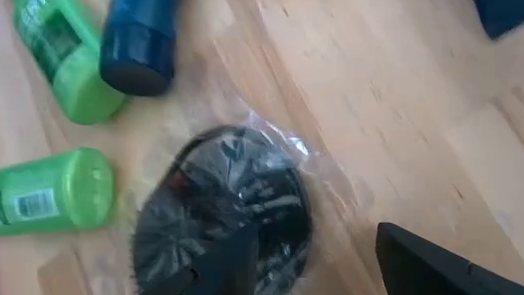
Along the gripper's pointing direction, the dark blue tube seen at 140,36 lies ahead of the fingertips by 2 in.
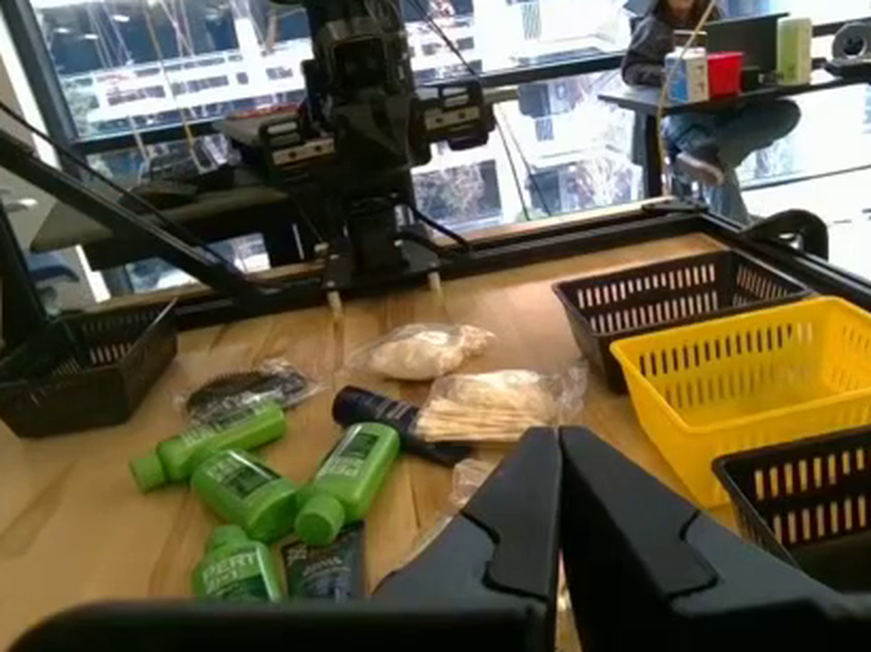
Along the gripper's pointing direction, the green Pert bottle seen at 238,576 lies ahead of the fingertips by 6 in.
